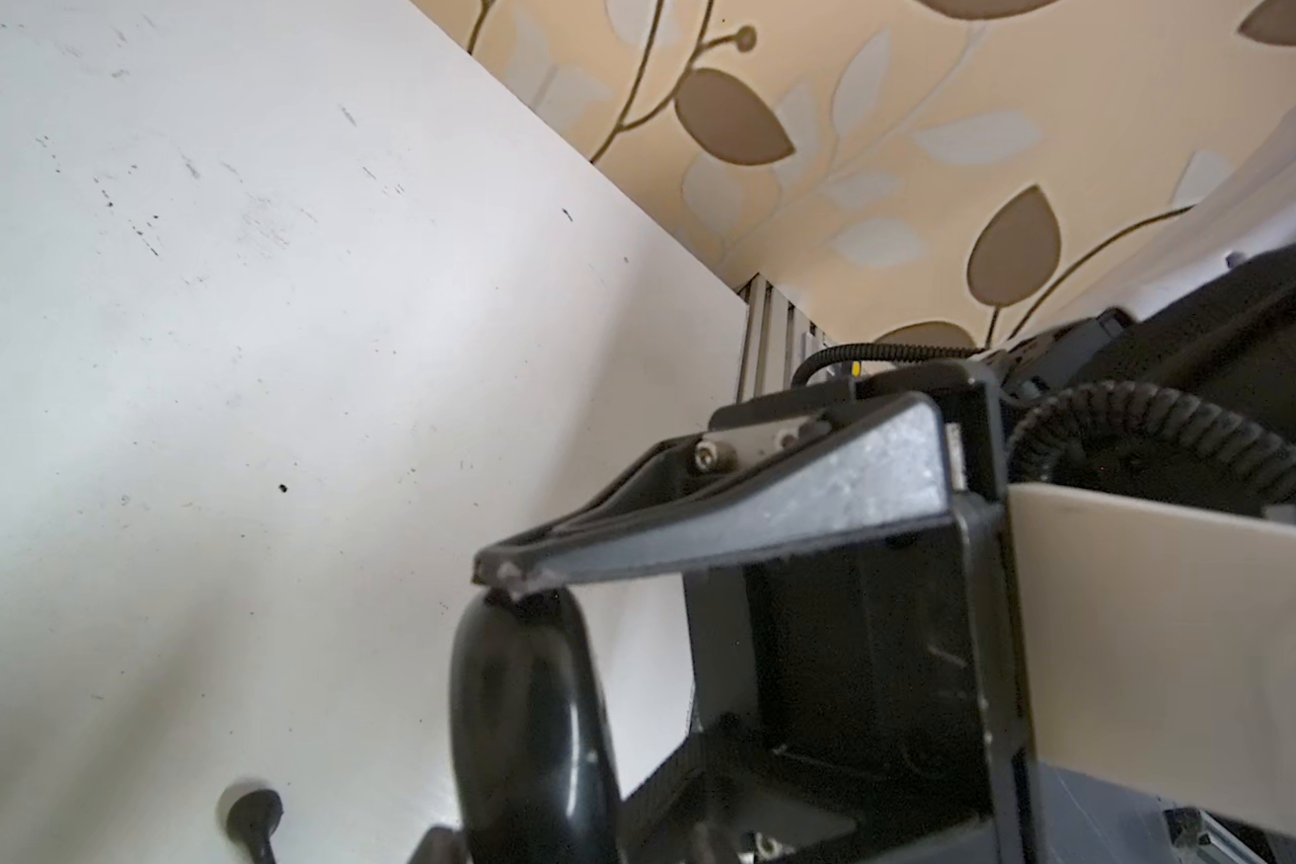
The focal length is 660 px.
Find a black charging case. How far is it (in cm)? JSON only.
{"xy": [537, 767], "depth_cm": 8.6}
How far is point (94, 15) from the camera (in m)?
0.328
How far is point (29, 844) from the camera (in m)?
0.180
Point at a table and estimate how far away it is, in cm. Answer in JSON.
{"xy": [44, 357], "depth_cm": 24.0}
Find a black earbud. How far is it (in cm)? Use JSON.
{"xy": [255, 843], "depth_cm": 20.0}
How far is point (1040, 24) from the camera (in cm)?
47.5
